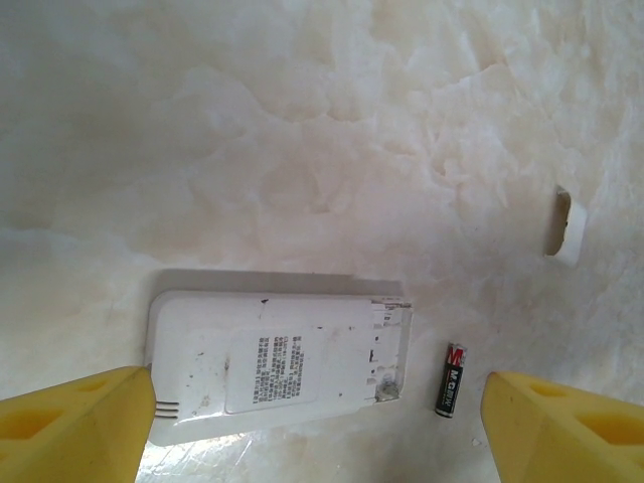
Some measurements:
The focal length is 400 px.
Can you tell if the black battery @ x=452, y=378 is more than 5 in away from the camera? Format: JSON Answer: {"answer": true}
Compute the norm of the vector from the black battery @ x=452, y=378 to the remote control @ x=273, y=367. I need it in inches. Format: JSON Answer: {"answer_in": 5.1}
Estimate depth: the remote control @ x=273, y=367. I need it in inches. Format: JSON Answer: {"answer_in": 6.1}
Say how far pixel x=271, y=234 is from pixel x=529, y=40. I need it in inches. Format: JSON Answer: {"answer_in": 9.5}
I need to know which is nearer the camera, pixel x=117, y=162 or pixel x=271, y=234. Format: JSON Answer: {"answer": "pixel x=117, y=162"}
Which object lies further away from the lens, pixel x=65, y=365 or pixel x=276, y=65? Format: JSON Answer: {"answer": "pixel x=276, y=65"}
